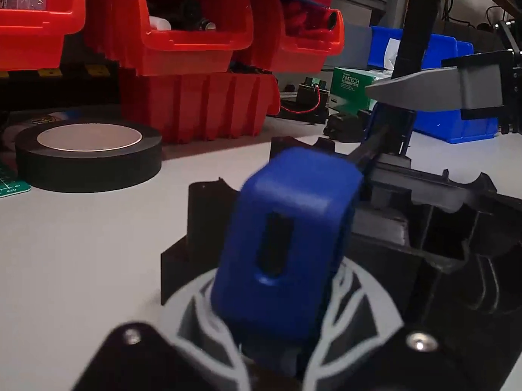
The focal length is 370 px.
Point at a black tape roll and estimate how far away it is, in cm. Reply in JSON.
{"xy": [84, 155], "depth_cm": 24.2}
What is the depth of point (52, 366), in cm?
11.6
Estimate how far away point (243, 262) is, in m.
0.08
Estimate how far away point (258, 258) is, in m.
0.08
